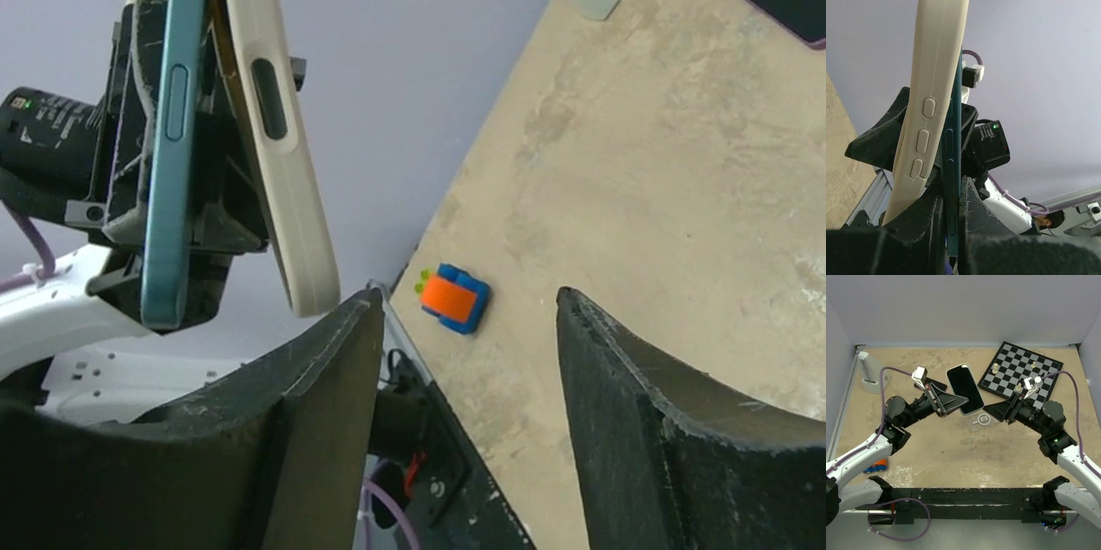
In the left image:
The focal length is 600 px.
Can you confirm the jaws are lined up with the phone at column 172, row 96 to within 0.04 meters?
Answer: no
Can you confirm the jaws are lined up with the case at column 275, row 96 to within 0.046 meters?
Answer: no
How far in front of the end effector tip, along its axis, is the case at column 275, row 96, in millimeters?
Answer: approx. 36 millimeters
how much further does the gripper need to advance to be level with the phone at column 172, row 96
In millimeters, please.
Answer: approx. 31 millimeters
